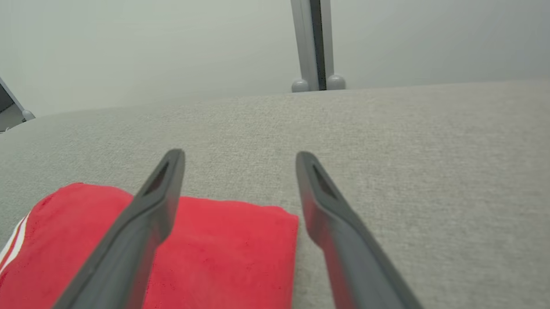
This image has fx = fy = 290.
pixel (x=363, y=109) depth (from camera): 30.4cm
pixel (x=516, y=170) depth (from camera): 20.3cm
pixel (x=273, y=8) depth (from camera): 56.1cm
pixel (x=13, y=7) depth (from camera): 63.1cm
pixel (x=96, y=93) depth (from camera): 78.1cm
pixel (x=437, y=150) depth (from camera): 22.9cm
